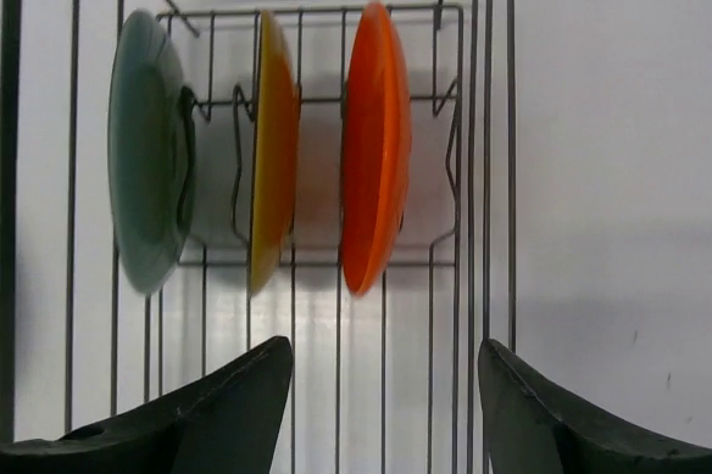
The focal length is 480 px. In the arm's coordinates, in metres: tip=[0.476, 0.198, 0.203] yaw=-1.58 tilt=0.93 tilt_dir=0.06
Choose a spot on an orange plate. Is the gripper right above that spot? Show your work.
Orange plate: pixel (380, 57)
Spot straight below the gripper: (418, 331)
Offset right in the image ≈ -0.008 m
Offset up in the image ≈ 0.121 m
Image right, in the arm's axes = (cos(yaw), sin(yaw)) = (cos(-1.58), sin(-1.58)) = (-0.009, -1.000)
Image up, in the arm's axes = (-sin(yaw), cos(yaw)) = (1.000, -0.009)
Move = offset right * image right + offset up * image up = -0.008 * (-0.009, -1.000) + 0.121 * (1.000, -0.009) = (0.121, 0.007) m
Target = tip + move = (0.476, 0.198) + (0.121, 0.007) = (0.597, 0.205) m
Length of the move = sqrt(0.121^2 + 0.007^2) = 0.121 m
Lined up (within 0.02 m)? 0.121 >= 0.02, so no
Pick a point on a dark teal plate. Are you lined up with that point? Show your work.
Dark teal plate: pixel (150, 104)
Spot straight below the gripper: (418, 331)
Offset right in the image ≈ -0.117 m
Offset up in the image ≈ 0.108 m
Image right, in the arm's axes = (cos(yaw), sin(yaw)) = (cos(-1.58), sin(-1.58)) = (-0.009, -1.000)
Image up, in the arm's axes = (-sin(yaw), cos(yaw)) = (1.000, -0.009)
Move = offset right * image right + offset up * image up = -0.117 * (-0.009, -1.000) + 0.108 * (1.000, -0.009) = (0.109, 0.116) m
Target = tip + move = (0.476, 0.198) + (0.109, 0.116) = (0.585, 0.314) m
Length of the move = sqrt(0.109^2 + 0.116^2) = 0.159 m
Lined up (within 0.02 m)? 0.159 >= 0.02, so no
